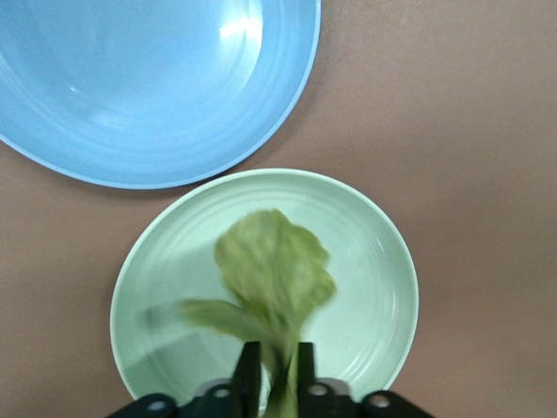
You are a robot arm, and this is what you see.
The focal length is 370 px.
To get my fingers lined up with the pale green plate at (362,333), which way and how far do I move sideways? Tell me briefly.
2.1 inches to the right to line up with the pale green plate at (362,333).
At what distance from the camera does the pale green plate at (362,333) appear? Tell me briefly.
10.1 inches.
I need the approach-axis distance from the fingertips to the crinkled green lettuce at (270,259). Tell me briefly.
It's 0.4 inches.
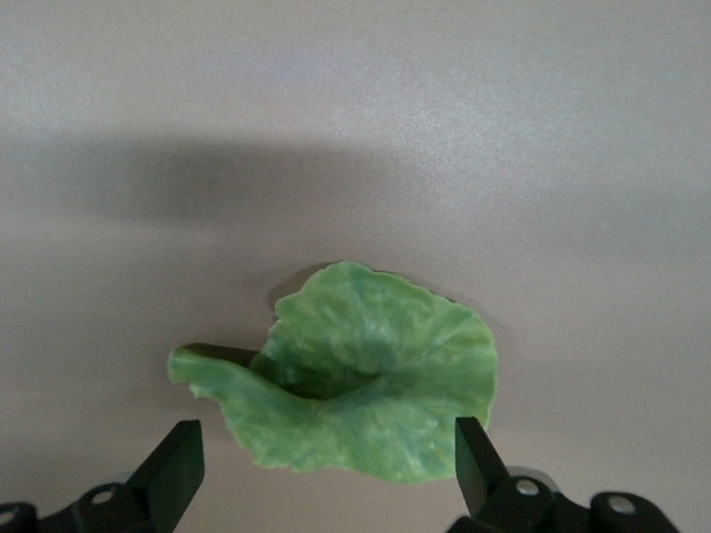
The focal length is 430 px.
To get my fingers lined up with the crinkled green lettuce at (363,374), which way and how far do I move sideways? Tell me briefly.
0.5 inches to the right to line up with the crinkled green lettuce at (363,374).
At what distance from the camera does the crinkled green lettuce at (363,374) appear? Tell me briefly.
7.7 inches.
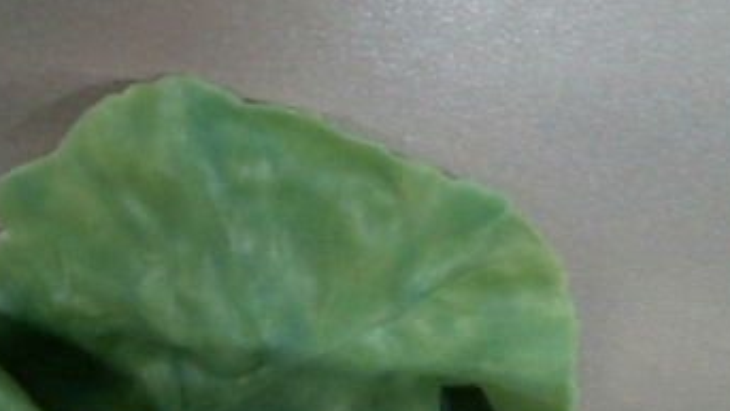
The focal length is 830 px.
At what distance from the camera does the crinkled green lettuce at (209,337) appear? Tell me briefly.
5.4 inches.
